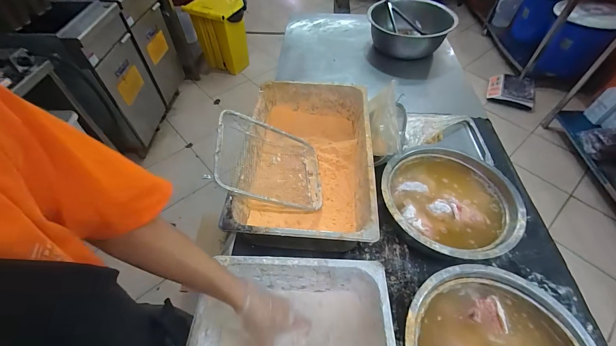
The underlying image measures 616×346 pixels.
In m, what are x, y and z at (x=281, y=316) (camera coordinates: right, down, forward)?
(-0.041, 0.225, 0.438)

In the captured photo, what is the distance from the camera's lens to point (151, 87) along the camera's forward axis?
1.739m

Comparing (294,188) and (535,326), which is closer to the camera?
(535,326)

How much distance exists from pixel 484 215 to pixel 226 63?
2332 mm

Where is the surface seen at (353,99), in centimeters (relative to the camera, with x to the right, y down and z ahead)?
(14.2, -23.2, 87.4)

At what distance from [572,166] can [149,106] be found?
2.737 m

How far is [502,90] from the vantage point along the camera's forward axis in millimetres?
2252

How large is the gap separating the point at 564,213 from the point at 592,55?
1234mm

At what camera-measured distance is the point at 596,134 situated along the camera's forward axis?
1.718 m

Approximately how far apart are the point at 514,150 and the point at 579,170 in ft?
1.218

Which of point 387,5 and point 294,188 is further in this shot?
point 387,5

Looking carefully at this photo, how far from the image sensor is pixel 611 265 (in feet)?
4.788

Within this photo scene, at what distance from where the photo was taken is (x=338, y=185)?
0.807 meters

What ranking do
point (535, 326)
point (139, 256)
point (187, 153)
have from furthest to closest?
point (187, 153) → point (535, 326) → point (139, 256)

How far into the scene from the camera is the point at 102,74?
1.485 meters

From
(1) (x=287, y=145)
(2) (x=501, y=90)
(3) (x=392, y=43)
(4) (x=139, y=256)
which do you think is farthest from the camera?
(2) (x=501, y=90)

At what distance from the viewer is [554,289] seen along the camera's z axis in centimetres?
62.8

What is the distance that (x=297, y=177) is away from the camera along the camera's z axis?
0.766 m

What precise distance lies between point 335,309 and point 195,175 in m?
1.517

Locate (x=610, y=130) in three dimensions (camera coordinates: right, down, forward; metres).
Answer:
(1.864, -0.259, 1.715)

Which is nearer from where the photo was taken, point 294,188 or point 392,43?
point 294,188

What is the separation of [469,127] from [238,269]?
86.3 cm

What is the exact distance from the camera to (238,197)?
0.641 meters
